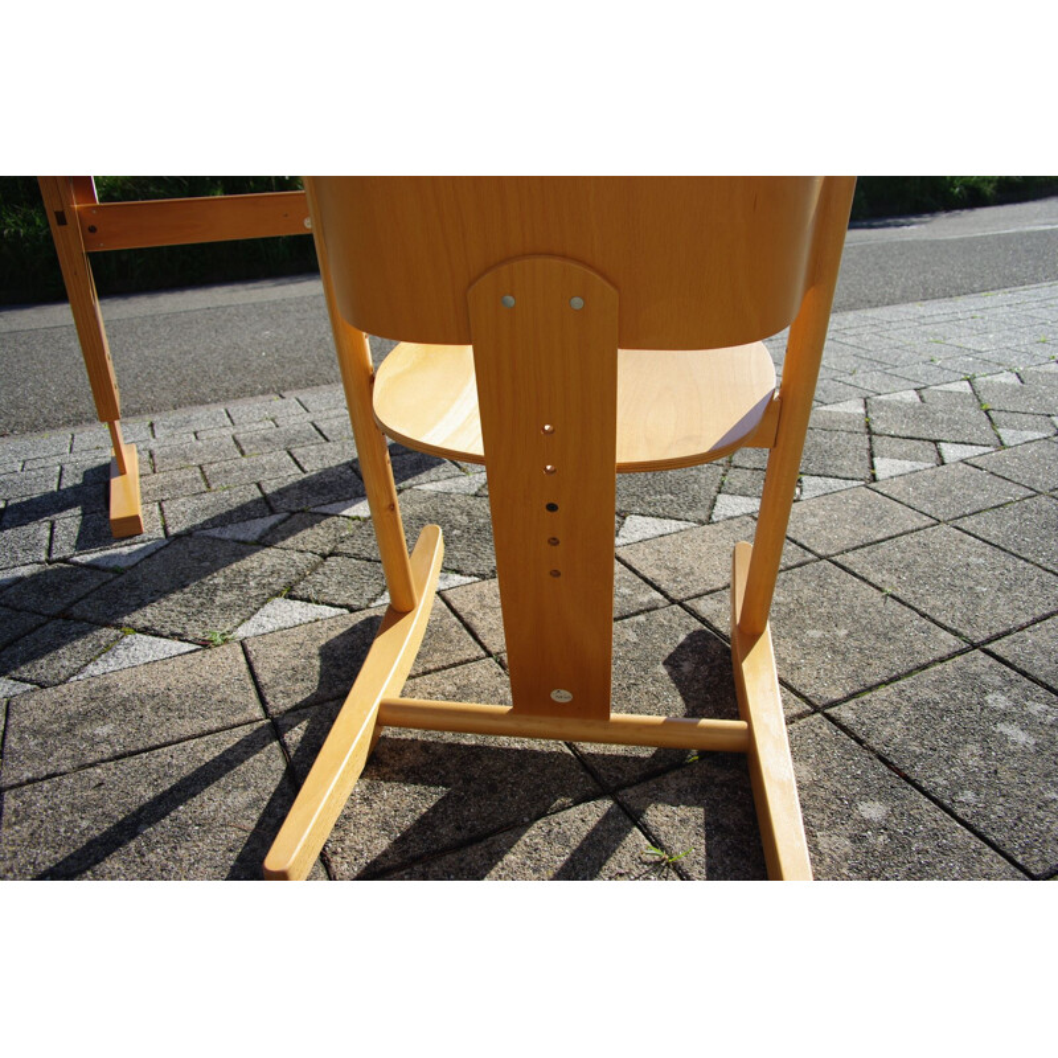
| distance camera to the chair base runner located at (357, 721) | 114.2 cm |
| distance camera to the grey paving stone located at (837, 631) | 133.8 cm |
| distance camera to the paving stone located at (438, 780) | 113.9 cm |
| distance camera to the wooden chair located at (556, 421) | 91.3 cm |
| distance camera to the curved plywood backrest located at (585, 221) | 83.9 cm |
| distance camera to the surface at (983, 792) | 109.9 cm |
